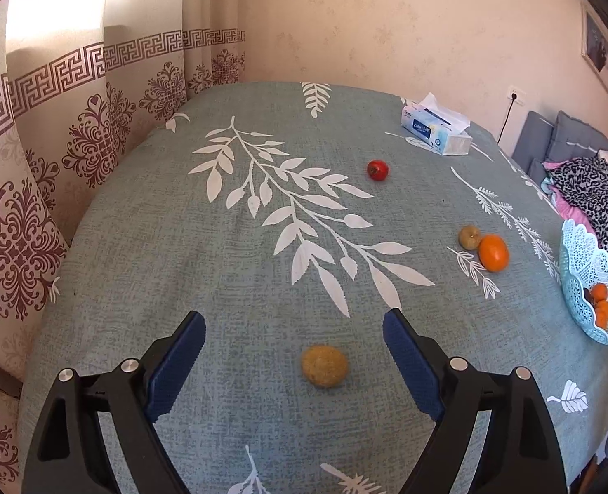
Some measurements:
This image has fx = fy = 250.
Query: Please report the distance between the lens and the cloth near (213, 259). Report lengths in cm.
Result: About 19.5 cm.
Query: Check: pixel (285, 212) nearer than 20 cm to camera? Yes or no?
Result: No.
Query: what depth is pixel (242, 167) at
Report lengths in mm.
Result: About 282 mm.
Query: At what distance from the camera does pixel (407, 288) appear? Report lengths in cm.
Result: About 20.0 cm.
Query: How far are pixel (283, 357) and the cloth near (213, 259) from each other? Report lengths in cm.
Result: About 9.6 cm.
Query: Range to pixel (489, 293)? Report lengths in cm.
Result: About 20.2 cm.
